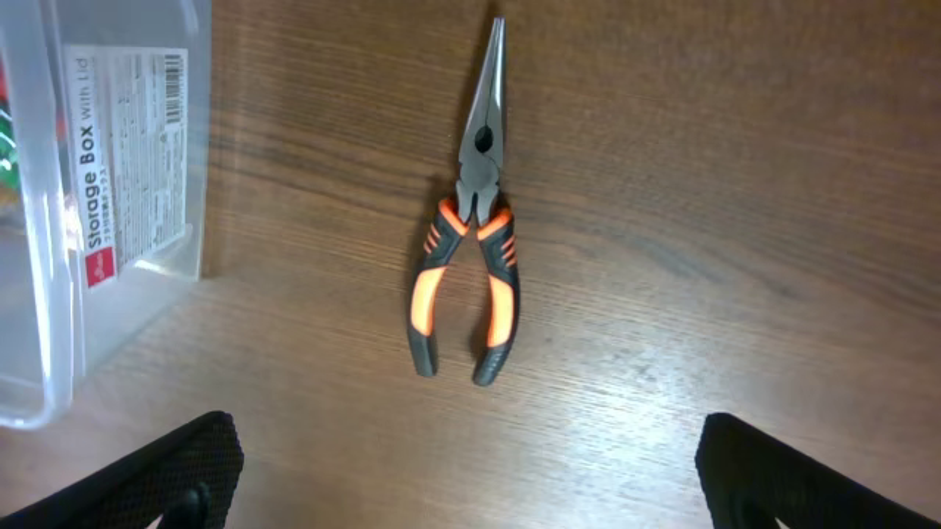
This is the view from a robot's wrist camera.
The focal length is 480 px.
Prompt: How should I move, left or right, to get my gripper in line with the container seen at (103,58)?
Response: left

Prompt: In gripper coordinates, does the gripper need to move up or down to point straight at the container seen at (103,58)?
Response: up

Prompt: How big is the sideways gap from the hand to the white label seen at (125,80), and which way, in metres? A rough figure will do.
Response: left 0.12 m

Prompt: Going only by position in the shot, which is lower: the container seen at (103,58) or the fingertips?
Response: the fingertips

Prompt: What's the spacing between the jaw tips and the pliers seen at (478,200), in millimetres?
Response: 129 mm

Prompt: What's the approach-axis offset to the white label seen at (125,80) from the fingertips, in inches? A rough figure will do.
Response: 4 in

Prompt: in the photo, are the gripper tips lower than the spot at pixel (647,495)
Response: no

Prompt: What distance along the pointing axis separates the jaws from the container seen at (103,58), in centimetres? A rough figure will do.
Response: 9 cm

